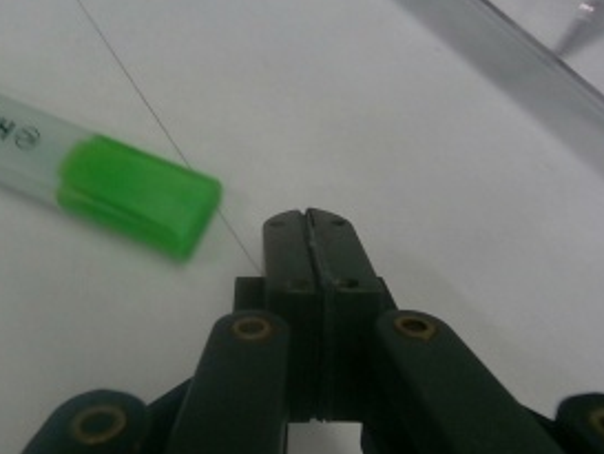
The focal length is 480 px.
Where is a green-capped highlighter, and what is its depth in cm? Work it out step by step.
Position in the image: (116, 184)
Opposite edges: (19, 189), (50, 115)
Size in the image = √((50 - 19)² + (189 - 115)²) = 80 px
Actual size ≈ 2.3 cm
Distance = focal length · actual size / size in the image = 480 · 2.3 / 80 = 13.8 cm
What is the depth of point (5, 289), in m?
0.132
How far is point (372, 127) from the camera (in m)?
0.147
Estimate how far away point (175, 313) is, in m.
0.127
